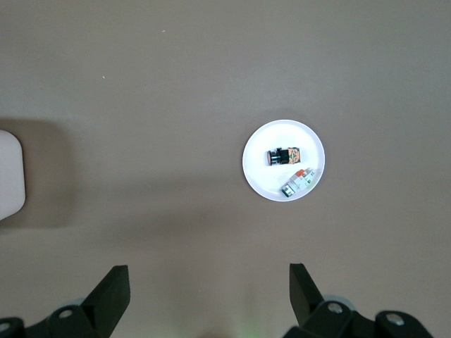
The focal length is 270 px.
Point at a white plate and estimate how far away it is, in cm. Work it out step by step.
Position in the image: (266, 179)
Edges: (242, 160), (324, 160)
Size in pixels = 324 - 242 = 82 px
Actual size ≈ 18.6 cm
Depth = focal length · actual size / size in pixels = 270 · 18.6 / 82 = 61.2 cm
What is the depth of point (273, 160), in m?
0.611
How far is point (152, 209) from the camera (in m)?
0.648
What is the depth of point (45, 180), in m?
0.638
